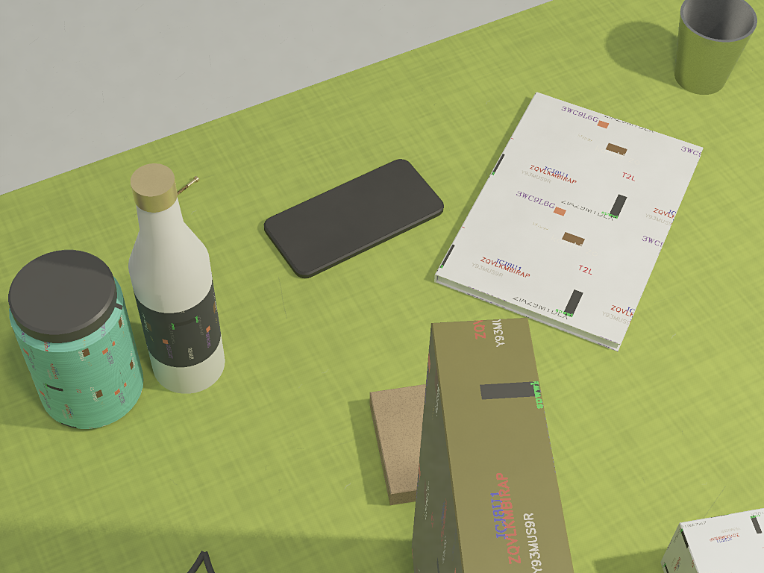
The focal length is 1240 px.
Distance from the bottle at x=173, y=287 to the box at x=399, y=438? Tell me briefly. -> 8.5 in
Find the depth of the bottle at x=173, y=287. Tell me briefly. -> 35.6 in.
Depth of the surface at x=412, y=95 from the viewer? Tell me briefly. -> Close to 48.2 in.
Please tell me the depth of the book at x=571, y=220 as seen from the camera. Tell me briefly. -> Roughly 44.0 in.
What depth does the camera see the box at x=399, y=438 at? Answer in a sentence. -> The depth is 38.3 in.
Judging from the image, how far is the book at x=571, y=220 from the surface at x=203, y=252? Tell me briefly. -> Estimated: 14.4 in.
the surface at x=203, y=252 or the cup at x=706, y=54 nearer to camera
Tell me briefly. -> The surface at x=203, y=252.
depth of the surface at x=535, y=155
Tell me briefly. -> Estimated at 45.9 in.
